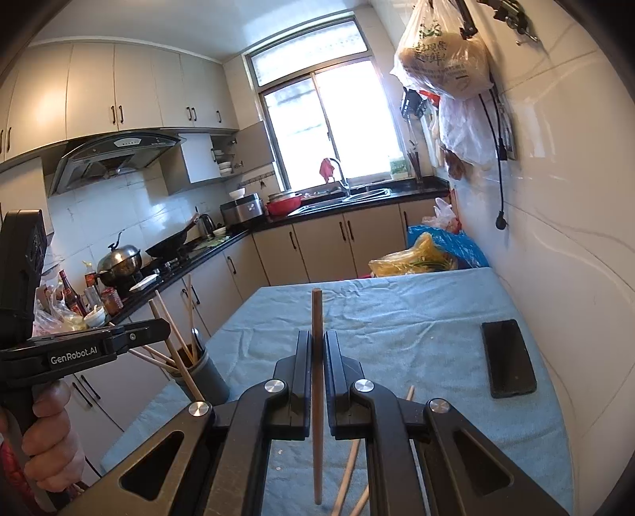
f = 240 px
Input: Looking at this photo, what's the depth of the surface at [240, 153]?
Output: about 2.09 m
Input: Looking at this photo, what's the depth of the surface at [197, 308]?
Output: about 1.26 m
Input: Looking at this photo, what's the depth of the surface at [205, 130]?
Output: about 1.61 m
